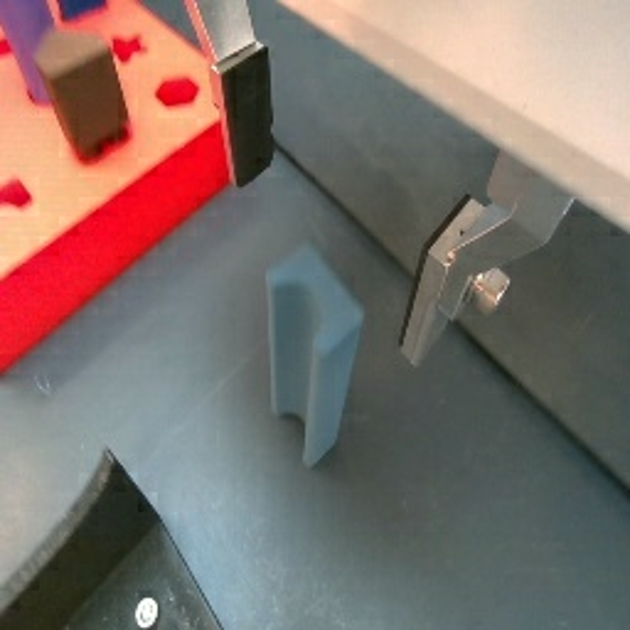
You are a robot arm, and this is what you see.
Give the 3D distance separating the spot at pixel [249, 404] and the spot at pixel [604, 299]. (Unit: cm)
about 22.0 centimeters
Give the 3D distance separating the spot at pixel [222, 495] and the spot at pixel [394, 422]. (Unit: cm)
about 11.0 centimeters
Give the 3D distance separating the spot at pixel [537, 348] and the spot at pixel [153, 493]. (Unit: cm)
about 24.5 centimeters
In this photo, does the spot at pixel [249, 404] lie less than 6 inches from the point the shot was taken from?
no
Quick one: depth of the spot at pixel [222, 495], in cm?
about 21.9 centimeters
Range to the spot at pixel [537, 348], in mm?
about 246 millimeters
